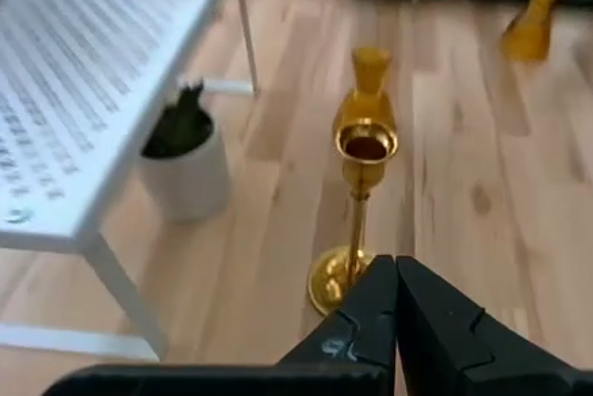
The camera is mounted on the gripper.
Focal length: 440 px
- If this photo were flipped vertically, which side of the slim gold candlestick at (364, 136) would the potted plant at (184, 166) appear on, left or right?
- left
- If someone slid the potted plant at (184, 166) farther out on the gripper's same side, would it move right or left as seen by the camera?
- left
